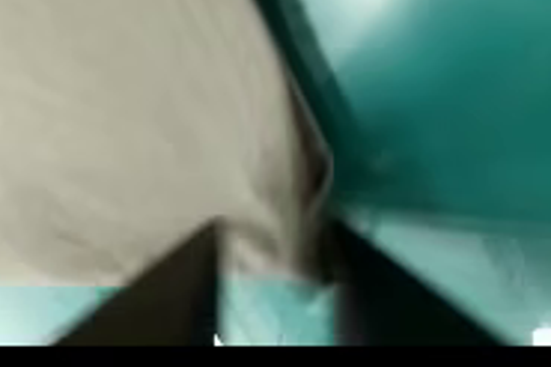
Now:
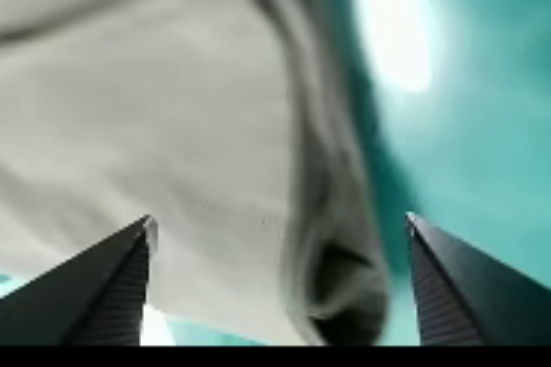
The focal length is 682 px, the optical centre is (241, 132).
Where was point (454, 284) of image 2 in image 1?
on the gripper
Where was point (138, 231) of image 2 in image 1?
on the gripper
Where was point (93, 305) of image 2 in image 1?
on the gripper
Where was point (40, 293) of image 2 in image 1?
on the gripper
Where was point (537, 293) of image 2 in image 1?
on the gripper
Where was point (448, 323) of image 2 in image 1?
on the gripper
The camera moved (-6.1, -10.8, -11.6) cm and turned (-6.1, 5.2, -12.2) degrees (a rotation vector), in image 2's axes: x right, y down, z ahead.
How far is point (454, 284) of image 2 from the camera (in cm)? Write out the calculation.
Same point in image 1: it moves with the camera, so can't triangulate
Depth by eye ≈ 12.9 cm
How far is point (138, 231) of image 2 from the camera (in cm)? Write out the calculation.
Same point in image 1: it moves with the camera, so can't triangulate
Depth by eye ≈ 15.8 cm
